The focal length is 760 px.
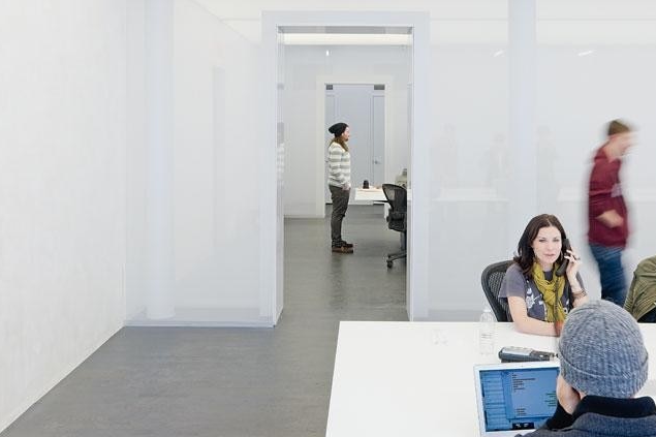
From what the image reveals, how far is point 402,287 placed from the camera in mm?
8108

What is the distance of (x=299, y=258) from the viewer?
989 cm

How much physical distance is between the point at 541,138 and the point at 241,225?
2.67m

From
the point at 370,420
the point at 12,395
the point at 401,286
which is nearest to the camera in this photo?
the point at 370,420

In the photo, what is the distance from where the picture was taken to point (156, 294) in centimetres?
659

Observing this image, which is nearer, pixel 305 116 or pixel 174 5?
pixel 174 5

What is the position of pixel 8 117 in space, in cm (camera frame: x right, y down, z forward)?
(-178, -57, 429)

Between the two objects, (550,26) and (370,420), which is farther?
(550,26)

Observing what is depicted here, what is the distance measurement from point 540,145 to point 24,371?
4293 mm

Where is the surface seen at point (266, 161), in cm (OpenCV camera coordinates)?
(-52, -48, 645)

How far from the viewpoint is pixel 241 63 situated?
6.44m

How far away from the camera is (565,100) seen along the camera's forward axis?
6.33 meters

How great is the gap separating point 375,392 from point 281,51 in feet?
14.2

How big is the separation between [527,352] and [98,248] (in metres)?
3.84

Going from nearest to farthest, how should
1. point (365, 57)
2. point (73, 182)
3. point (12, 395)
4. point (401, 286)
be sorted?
point (12, 395)
point (73, 182)
point (401, 286)
point (365, 57)

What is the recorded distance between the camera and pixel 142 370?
5338mm

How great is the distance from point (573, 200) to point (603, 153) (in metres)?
1.21

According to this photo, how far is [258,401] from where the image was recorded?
4.71 meters

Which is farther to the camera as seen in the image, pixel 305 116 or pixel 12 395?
pixel 305 116

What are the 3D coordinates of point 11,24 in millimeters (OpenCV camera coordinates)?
(-1773, -1091, 4297)

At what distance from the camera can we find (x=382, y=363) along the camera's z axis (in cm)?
312

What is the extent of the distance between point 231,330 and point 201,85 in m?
2.08

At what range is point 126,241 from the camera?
6514 millimetres
